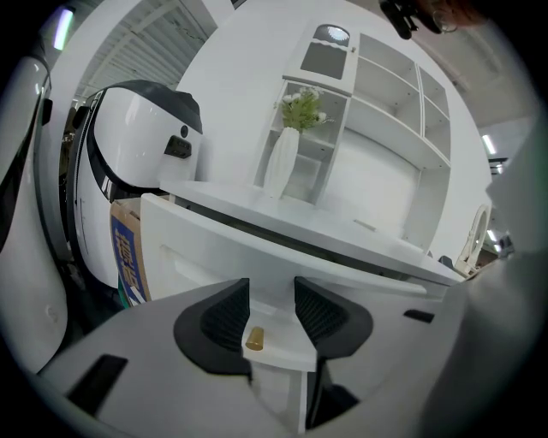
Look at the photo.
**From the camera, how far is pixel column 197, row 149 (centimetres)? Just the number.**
58.1

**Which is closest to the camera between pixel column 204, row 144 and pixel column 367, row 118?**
pixel column 367, row 118

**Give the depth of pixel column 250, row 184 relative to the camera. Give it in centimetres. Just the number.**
50.0

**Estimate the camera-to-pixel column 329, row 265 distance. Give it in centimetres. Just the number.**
10.4

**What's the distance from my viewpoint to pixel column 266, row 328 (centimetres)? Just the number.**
11.6

